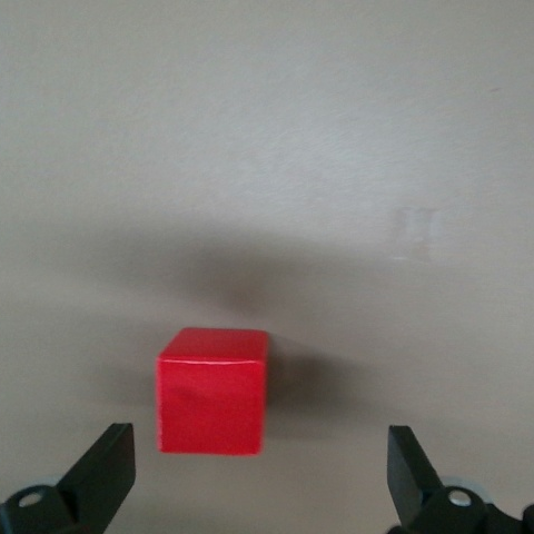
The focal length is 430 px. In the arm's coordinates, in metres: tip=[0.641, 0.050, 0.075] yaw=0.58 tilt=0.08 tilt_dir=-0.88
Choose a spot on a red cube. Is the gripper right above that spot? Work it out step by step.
Red cube: at (213, 389)
Where the gripper would land: (264, 411)
Gap right in the image ≈ -0.022 m
Gap up in the image ≈ 0.011 m
Image right, in the arm's axes = (cos(yaw), sin(yaw)) = (cos(0.58), sin(0.58)) = (0.836, 0.548)
Image up, in the arm's axes = (-sin(yaw), cos(yaw)) = (-0.548, 0.836)
Move = gap right × image right + gap up × image up = -0.022 × (0.836, 0.548) + 0.011 × (-0.548, 0.836) = (-0.024, -0.003) m
Target = tip + move = (0.641, 0.050) + (-0.024, -0.003) = (0.617, 0.047) m
Length of the move = √((-0.024)² + (-0.003)²) = 0.024 m
Lined up (within 0.02 m)? 0.024 ≥ 0.02, so no
